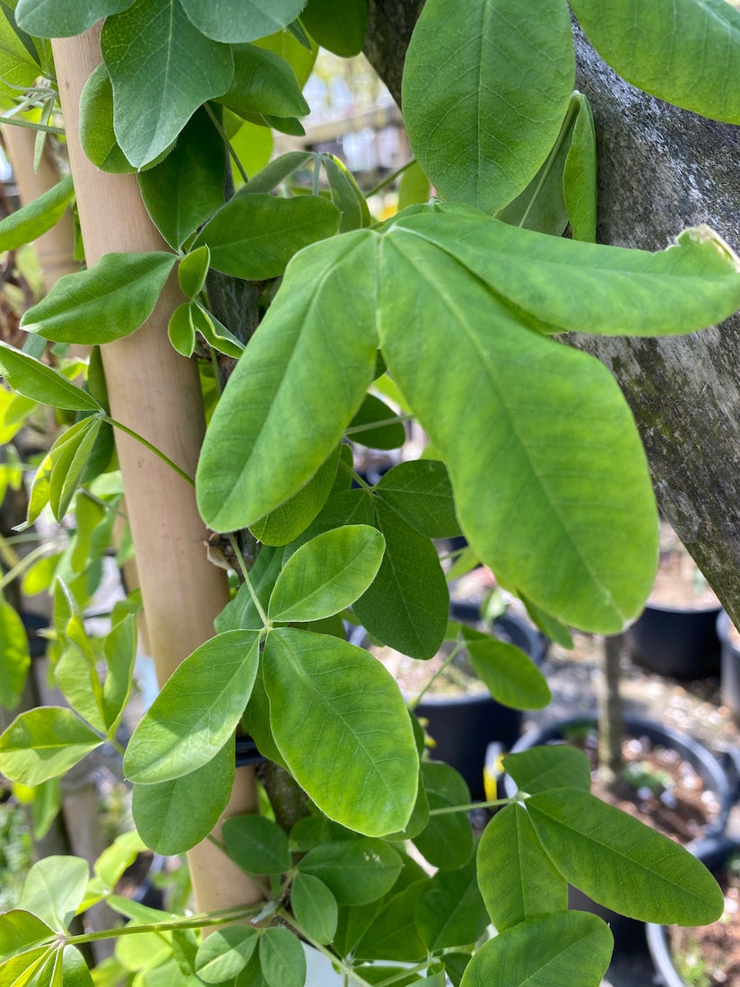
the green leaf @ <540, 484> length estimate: 8.6 centimeters
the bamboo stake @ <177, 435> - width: 2.3 centimeters
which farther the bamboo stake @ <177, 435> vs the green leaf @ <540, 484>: The bamboo stake
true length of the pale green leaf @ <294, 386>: 6.7 centimeters
